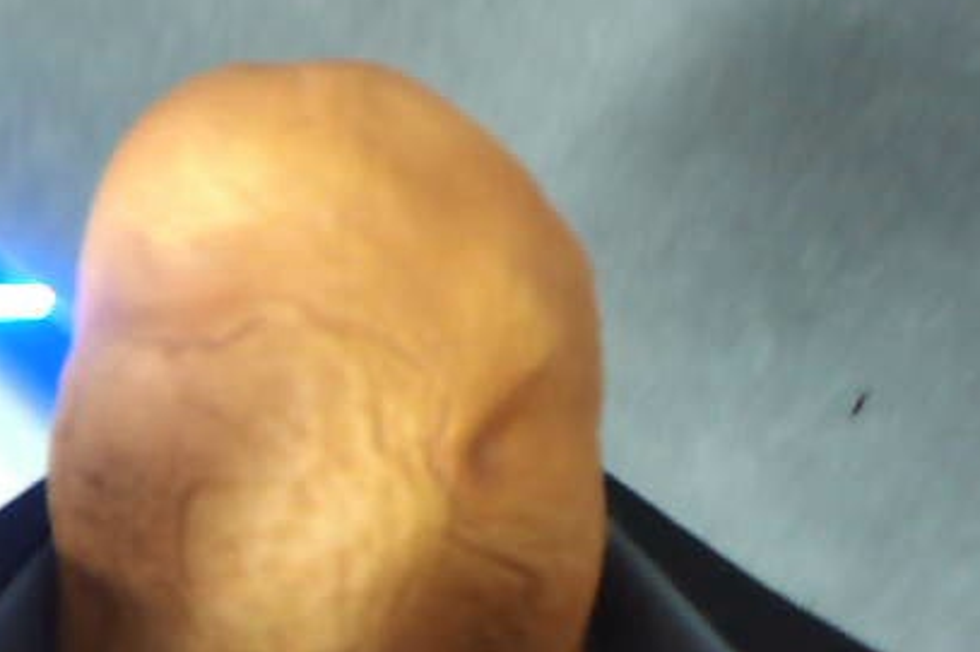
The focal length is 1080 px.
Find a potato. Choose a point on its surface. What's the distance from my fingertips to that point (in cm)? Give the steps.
Where the fingertips would meet: at (343, 475), depth ≈ 13.4 cm
Potato: at (326, 417), depth ≈ 8.5 cm
Forward = object depth - fingertip depth = 8.5 - 13.4 = -4.9 cm
Right of the fingertips ≈ -0.1 cm
Down from the fingertips ≈ -1.4 cm
Distance = √(forward² + right² + down²) = √((-4.9)² + (-0.1)² + (-1.4)²) = 5.1 cm
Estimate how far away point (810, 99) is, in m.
0.295
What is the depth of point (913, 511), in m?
0.301
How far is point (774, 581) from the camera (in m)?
0.305
